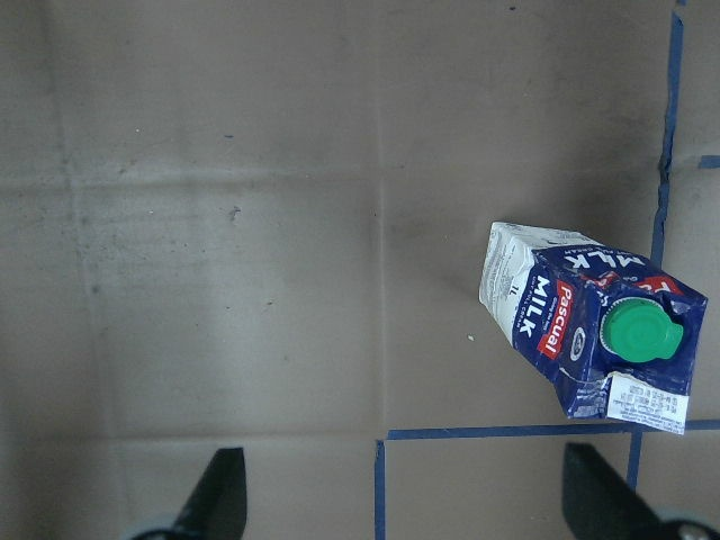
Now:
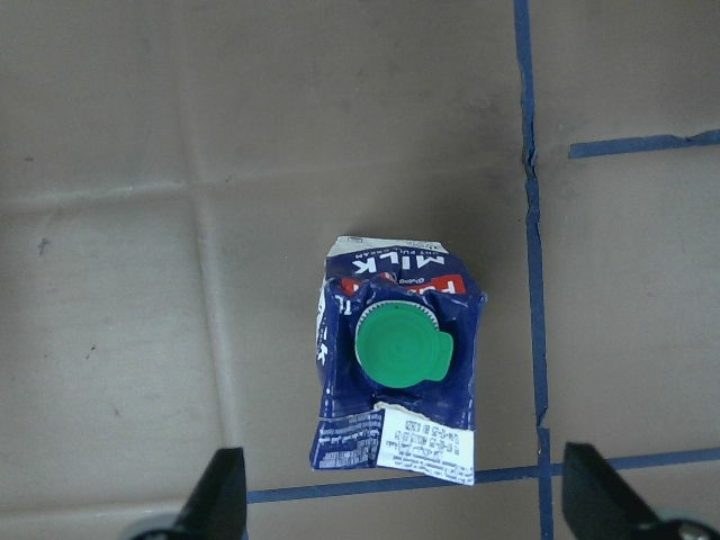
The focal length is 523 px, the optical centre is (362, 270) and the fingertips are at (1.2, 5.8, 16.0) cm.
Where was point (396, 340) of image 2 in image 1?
[641, 327]
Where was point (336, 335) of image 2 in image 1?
[598, 321]
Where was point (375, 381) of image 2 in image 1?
[618, 357]
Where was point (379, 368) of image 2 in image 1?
[625, 347]
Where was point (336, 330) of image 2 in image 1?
[597, 317]
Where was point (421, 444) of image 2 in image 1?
[644, 404]
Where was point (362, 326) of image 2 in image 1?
[617, 316]
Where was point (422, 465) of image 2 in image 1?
[645, 418]
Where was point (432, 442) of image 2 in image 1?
[653, 403]
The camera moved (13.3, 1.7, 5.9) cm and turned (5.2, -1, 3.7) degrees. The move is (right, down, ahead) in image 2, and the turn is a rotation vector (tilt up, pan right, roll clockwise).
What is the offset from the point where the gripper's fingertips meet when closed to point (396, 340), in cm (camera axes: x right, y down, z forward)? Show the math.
Same point in image 1: (641, 327)
Lens distortion: small
Corrected for the turn = (641, 327) rotated by (-5.2, 1, -3.7) degrees = (661, 357)
Parallax in x = 661 - 396 = 265 px
Pixels from centre = 661 - 362 = 299 px
Depth = (focal length × move right - pixels from centre × move ahead) / parallax = (523 × 13.3 - 299 × 5.9) / 265 = (6955.9 - 1764.1) / 265 = 5191.8 / 265 = 19.6 cm
Right of the camera = (x - centre x) × depth / focal length = (396 - 362) × 19.6 / 523 = 1.3 cm
Down from the camera = (y - centre y) × depth / focal length = (340 - 270) × 19.6 / 523 = 2.6 cm
From the fingertips = (right, down, depth) - fingertips = (1.3, 2.6, 19.6) - (1.2, 5.8, 16.0) = (0.1, -3.2, 3.6) cm
Between the fingers? no
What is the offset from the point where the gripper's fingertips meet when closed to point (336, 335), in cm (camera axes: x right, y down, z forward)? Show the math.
Same point in image 1: (598, 321)
Lens distortion: small
Corrected for the turn = (598, 321) rotated by (-5.2, 1, -3.7) degrees = (616, 354)
Parallax in x = 616 - 336 = 280 px
Pixels from centre = 616 - 362 = 254 px
Depth = (focal length × move right - pixels from centre × move ahead) / parallax = (523 × 13.3 - 254 × 5.9) / 280 = (6955.9 - 1498.6) / 280 = 5457.3 / 280 = 19.5 cm
Right of the camera = (x - centre x) × depth / focal length = (336 - 362) × 19.5 / 523 = -1.0 cm
Down from the camera = (y - centre y) × depth / focal length = (335 - 270) × 19.5 / 523 = 2.4 cm
From the fingertips = (right, down, depth) - fingertips = (-1.0, 2.4, 19.5) - (1.2, 5.8, 16.0) = (-2.2, -3.4, 3.5) cm
Between the fingers? no
